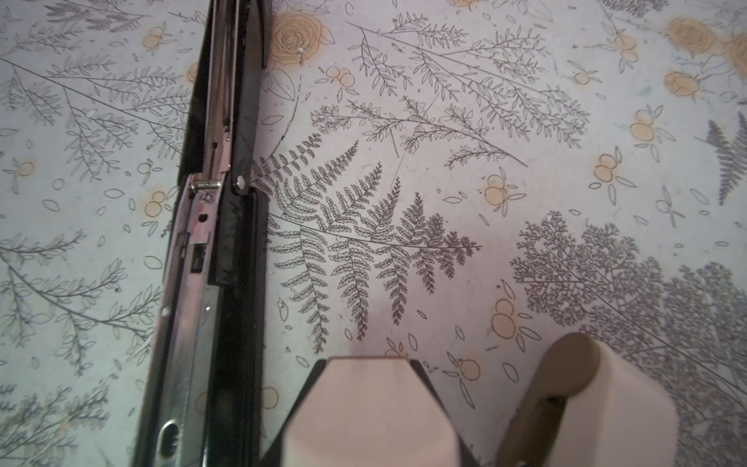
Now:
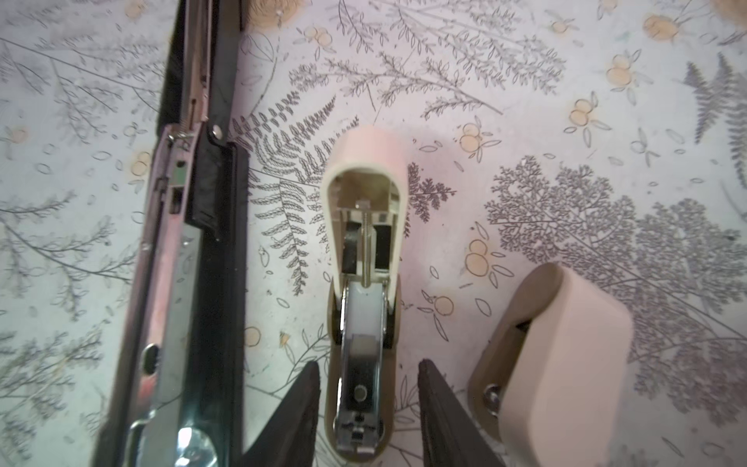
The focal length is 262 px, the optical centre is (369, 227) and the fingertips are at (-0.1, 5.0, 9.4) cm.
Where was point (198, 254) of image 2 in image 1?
[216, 312]
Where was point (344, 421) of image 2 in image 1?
out of view
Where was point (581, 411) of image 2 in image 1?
out of view
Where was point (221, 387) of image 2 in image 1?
[239, 458]
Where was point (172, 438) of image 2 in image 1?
out of view
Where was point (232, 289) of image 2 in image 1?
[250, 348]
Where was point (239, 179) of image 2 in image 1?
[258, 227]
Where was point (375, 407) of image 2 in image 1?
out of view
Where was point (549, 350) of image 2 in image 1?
[595, 445]
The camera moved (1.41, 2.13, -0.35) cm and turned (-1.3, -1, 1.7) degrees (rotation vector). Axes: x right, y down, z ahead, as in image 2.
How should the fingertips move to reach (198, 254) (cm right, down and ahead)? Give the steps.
In image 1: (216, 312)
Lens distortion: small
Without the rotation = (216, 312) rotated by (1.3, 1, -1.7) degrees = (226, 309)
Disparity in y = 309 - 254 = 55 px
Pixels from centre = 309 - 227 = 82 px
Depth = (focal length * move down - pixels from centre * move ahead) / disparity = (262 * 2.13 - 82 * (-0.35)) / 55 = (558.06 - (-28.7)) / 55 = 586.76 / 55 = 10.7 cm
Right of the camera = (x - centre x) * depth / focal length = (198 - 369) * 10.7 / 262 = -7.0 cm
Down from the camera = (y - centre y) * depth / focal length = (254 - 227) * 10.7 / 262 = 1.1 cm
Offset = (right, down, depth) - fingertips = (-7.0, 1.1, 10.7) - (-0.1, 5.0, 9.4) = (-6.9, -3.9, 1.3) cm
Would closing now pinch that exact spot? no
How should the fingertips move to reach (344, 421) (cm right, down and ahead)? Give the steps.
In image 1: out of view, so can't triangulate
Depth ≈ 9.5 cm
Right of the camera ≈ -0.9 cm
Down from the camera ≈ 6.6 cm
Offset = (right, down, depth) - fingertips = (-0.9, 6.6, 9.5) - (-0.1, 5.0, 9.4) = (-0.8, 1.6, 0.1) cm
Would closing now pinch that exact spot? maybe
